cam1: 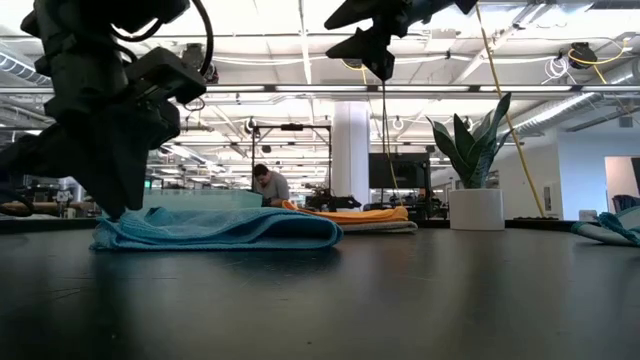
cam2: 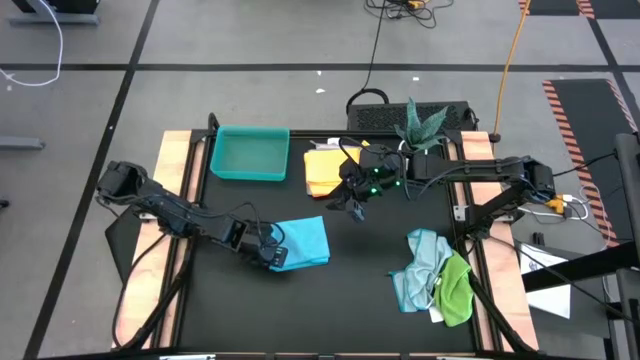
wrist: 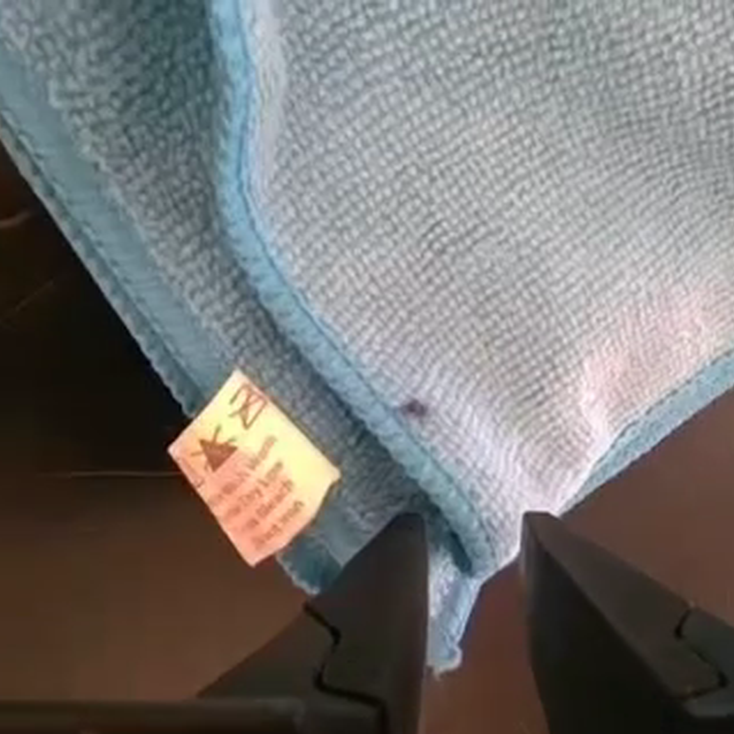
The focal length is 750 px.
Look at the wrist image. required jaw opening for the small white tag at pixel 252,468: 0.021 m
